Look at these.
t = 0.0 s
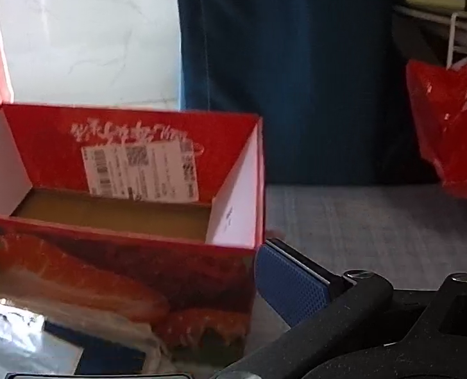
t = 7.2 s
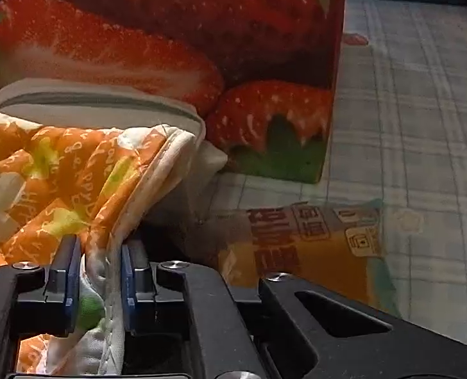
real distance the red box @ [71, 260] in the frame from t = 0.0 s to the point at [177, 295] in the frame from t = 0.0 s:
8.0 centimetres.
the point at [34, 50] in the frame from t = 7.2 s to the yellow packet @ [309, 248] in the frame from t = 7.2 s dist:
19.3 centimetres.
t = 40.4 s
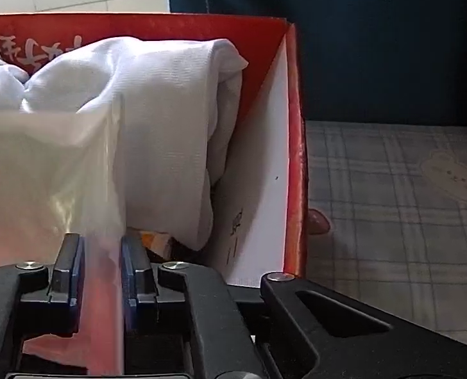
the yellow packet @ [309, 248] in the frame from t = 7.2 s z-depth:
20.2 centimetres.
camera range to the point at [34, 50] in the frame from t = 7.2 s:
25.9 centimetres.
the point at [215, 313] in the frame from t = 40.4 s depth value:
8.0 centimetres.
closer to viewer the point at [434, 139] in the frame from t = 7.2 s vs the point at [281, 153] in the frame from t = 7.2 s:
The point at [281, 153] in the frame from t = 7.2 s.
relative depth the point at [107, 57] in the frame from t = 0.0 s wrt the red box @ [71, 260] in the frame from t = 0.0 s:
177.4 centimetres.
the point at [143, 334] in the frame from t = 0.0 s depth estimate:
32.0 centimetres.
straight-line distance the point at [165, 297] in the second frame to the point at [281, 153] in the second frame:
19.2 centimetres.
